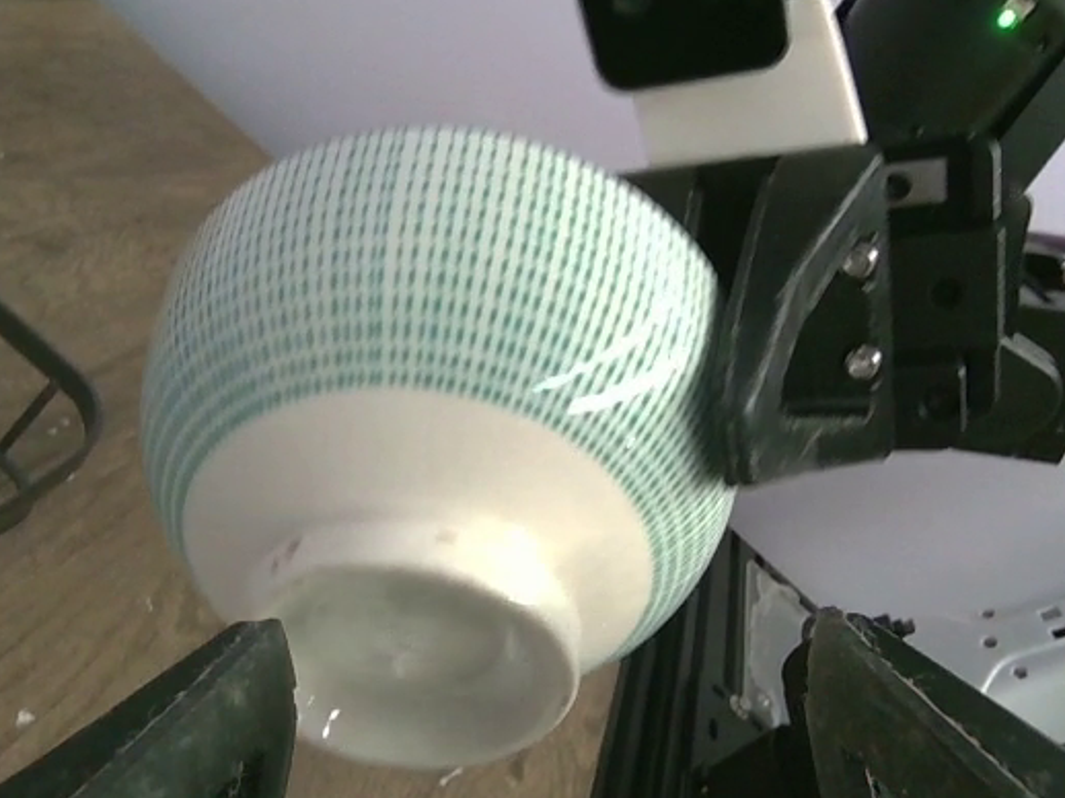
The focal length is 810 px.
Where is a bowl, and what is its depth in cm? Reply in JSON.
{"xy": [424, 422], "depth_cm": 10.3}
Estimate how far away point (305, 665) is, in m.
0.110
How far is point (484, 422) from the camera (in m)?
0.103
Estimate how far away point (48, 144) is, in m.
0.478
